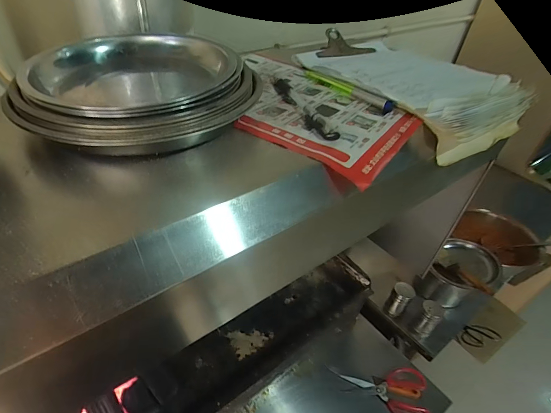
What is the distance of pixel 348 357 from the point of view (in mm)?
824

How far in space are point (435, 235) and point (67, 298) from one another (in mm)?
604

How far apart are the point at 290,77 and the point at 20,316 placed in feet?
1.231

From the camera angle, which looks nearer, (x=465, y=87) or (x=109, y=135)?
(x=109, y=135)

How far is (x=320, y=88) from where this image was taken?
0.388 metres

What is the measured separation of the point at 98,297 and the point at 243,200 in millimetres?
106

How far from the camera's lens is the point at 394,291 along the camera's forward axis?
843 millimetres

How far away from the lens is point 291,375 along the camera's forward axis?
74.6 cm

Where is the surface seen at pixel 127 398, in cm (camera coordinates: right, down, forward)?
(-25.0, 32.2, 51.8)

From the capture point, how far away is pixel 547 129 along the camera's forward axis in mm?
1186

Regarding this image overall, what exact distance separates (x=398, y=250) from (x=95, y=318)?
2.084 feet

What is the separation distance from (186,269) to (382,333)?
2.636ft

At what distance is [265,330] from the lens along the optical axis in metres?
0.735

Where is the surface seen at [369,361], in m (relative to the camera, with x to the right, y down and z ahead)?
(0.228, 0.382, 0.809)

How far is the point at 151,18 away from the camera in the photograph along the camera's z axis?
0.418 meters

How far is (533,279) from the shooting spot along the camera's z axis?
53.94 inches

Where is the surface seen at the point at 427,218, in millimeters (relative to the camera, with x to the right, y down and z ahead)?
(283, 22, 624)

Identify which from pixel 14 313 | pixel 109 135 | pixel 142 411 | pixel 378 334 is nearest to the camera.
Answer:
pixel 14 313

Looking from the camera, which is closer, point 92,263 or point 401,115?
point 92,263

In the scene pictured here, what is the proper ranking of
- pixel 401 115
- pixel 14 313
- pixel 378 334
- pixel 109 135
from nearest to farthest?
1. pixel 14 313
2. pixel 109 135
3. pixel 401 115
4. pixel 378 334

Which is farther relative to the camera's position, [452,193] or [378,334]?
[378,334]

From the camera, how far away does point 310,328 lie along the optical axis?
2.240ft
